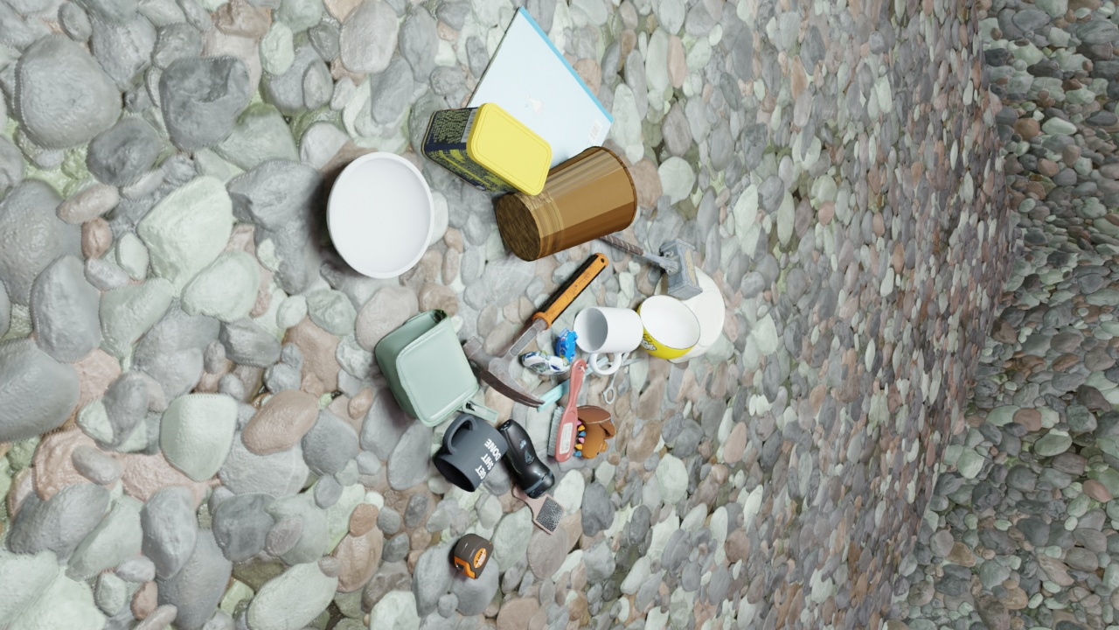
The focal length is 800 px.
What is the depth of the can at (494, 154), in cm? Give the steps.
Opposite edges: (432, 114), (545, 181)
Actual span across the line of sight ~ 17.2 cm
Apparent span = sqrt((545 - 432)**2 + (181 - 114)**2) = 131 px
Distance from the camera = focal length * actual span / apparent span = 800 * 17.2 / 131 = 105.0 cm
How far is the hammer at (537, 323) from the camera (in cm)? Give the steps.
Opposite edges: (466, 357), (608, 260)
Actual span across the line of sight ~ 25.8 cm
Apparent span = sqrt((608 - 466)**2 + (357 - 260)**2) = 172 px
Distance from the camera = focal length * actual span / apparent span = 800 * 25.8 / 172 = 120.0 cm
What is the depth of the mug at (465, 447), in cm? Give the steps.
Opposite edges: (489, 423), (445, 479)
Actual span across the line of sight ~ 9.8 cm
Apparent span = sqrt((489 - 445)**2 + (479 - 423)**2) = 71 px
Distance from the camera = focal length * actual span / apparent span = 800 * 9.8 / 71 = 110.4 cm
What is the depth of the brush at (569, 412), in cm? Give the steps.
Opposite edges: (575, 360), (561, 462)
Actual span across the line of sight ~ 16.3 cm
Apparent span = sqrt((575 - 561)**2 + (462 - 360)**2) = 103 px
Distance from the camera = focal length * actual span / apparent span = 800 * 16.3 / 103 = 126.6 cm
